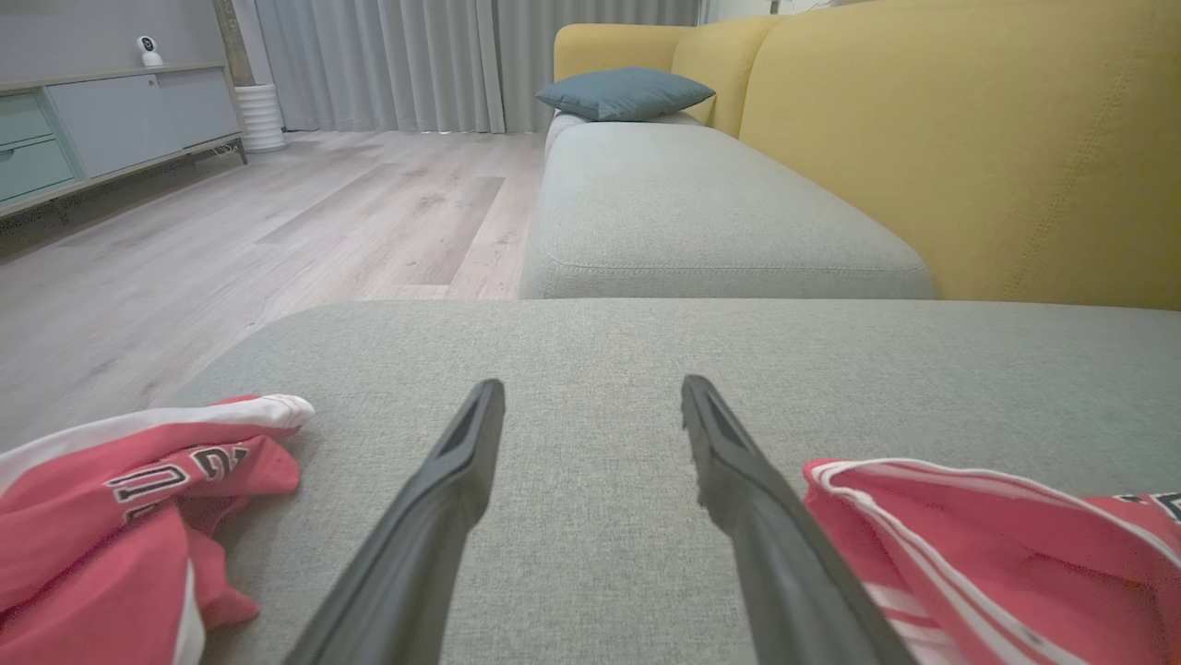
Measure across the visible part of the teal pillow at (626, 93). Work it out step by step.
Actual span ~ 65.1 cm
Edge pixels: (537, 93), (713, 93)
Span in the image = 713 - 537 = 176 px
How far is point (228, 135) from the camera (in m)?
2.31
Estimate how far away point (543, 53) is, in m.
3.18
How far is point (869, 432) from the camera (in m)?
0.25
